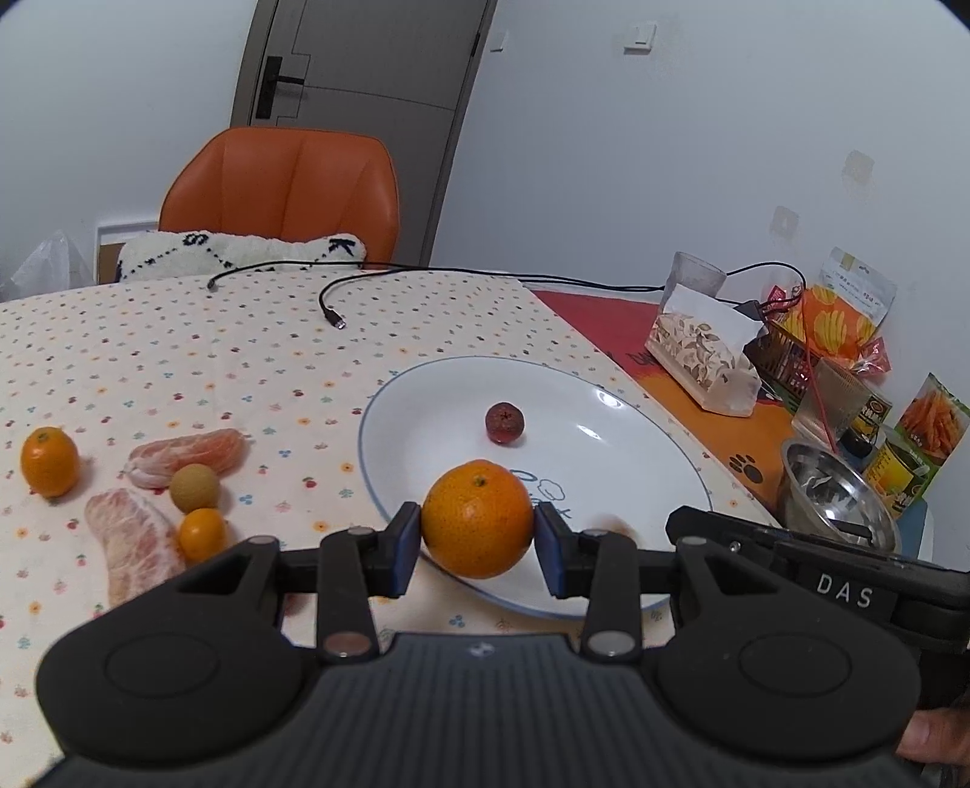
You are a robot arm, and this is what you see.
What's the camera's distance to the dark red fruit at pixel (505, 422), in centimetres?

28.5

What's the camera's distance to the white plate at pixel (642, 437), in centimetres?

29.7

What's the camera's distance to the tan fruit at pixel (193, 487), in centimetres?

18.2

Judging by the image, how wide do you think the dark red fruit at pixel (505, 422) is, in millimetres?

26

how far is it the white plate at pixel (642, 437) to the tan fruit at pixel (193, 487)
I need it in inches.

10.8

